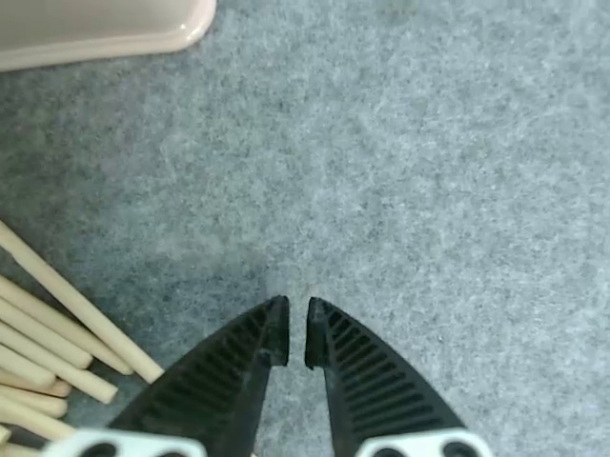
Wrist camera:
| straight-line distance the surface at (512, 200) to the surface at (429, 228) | 3 centimeters. |
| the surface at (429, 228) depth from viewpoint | 15 centimeters. |
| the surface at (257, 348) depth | 10 centimeters. |
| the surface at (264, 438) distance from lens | 14 centimeters. |
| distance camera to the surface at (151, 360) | 14 centimeters. |
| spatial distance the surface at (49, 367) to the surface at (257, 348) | 8 centimeters. |
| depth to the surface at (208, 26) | 15 centimeters. |
